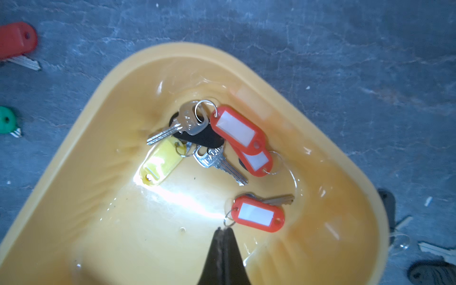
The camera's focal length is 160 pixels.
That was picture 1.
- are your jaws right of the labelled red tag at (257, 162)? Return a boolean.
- false
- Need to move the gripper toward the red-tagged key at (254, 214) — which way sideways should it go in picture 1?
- right
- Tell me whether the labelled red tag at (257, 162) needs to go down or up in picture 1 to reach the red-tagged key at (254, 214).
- down
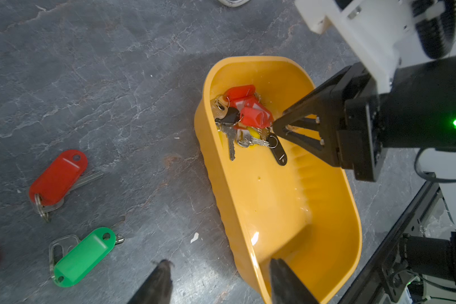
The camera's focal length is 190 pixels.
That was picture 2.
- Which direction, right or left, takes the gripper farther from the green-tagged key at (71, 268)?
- right
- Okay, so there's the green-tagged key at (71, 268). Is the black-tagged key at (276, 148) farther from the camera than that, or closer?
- farther
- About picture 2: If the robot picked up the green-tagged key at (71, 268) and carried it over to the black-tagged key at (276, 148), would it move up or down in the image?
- up
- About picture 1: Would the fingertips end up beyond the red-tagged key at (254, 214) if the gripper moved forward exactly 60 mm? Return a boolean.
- true
